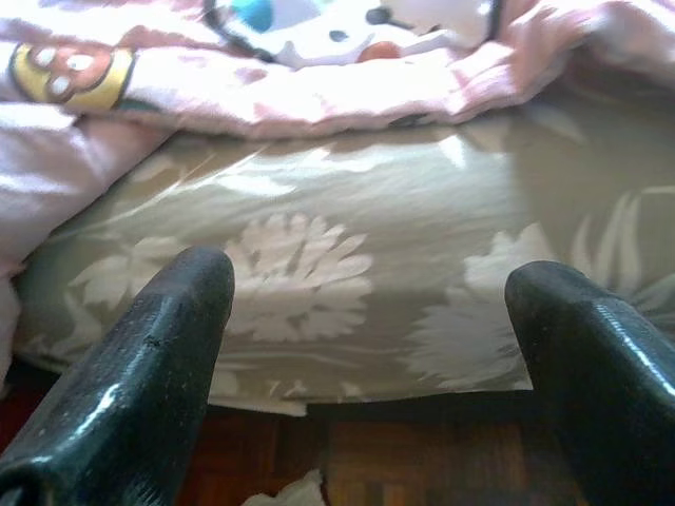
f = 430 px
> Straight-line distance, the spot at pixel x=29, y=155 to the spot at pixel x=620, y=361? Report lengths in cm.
28 centimeters
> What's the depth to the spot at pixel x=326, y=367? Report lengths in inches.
12 inches
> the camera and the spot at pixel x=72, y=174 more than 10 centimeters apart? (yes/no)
Yes
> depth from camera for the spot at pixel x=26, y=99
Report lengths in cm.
24 centimeters
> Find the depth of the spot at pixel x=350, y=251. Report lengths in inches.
9 inches
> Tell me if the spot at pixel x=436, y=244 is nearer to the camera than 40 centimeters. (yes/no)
Yes
